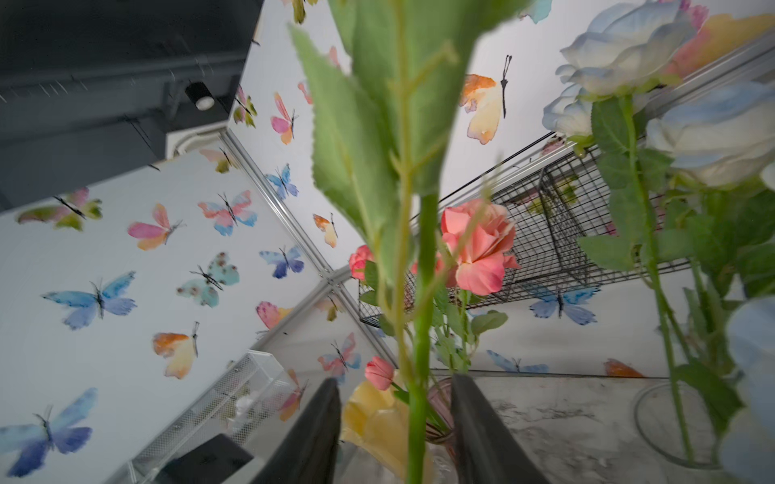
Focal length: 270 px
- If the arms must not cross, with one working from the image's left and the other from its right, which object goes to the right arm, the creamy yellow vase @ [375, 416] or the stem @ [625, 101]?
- The stem
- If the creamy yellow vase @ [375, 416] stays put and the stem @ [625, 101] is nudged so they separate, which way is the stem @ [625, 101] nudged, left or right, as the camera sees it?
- Right
